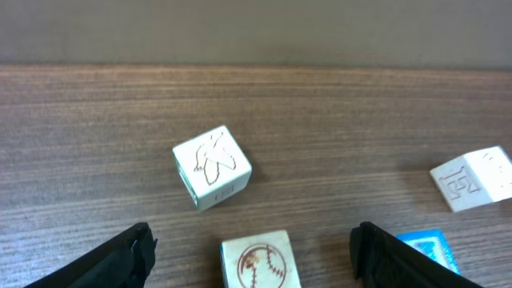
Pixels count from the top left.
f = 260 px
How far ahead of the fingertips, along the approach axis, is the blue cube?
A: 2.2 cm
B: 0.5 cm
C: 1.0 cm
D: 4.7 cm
A
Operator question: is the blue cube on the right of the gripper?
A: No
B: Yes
B
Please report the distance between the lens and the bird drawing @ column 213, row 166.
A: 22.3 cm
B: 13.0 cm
B
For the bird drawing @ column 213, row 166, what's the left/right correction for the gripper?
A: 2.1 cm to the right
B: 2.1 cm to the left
B
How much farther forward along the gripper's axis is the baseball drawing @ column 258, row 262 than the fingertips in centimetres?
0.9 cm.
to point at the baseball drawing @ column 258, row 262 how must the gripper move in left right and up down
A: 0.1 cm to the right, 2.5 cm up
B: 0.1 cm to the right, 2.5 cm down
B
